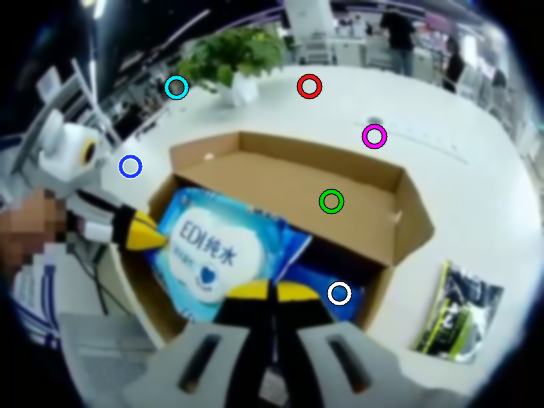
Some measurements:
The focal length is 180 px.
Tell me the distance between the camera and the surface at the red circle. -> 0.549 m
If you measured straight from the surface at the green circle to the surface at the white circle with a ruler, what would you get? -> 0.092 m
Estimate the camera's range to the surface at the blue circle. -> 0.601 m
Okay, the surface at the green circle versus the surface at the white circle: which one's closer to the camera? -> The surface at the white circle
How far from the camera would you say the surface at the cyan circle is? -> 4.456 m
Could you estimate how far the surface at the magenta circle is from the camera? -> 0.308 m
